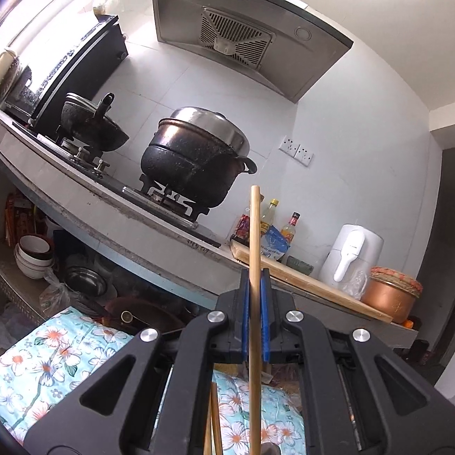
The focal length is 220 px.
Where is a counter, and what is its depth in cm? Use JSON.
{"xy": [120, 220], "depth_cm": 30.9}
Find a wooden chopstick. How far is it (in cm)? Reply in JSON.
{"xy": [254, 228], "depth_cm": 14.2}
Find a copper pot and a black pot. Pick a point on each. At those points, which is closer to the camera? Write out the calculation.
Copper pot: pixel (392, 294), depth ≈ 54.8 cm
Black pot: pixel (197, 157), depth ≈ 47.4 cm
Comparison: 47.4 < 54.8
Answer: black pot
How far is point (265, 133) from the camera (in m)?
0.973
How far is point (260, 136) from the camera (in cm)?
96.7
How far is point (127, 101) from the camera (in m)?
0.793
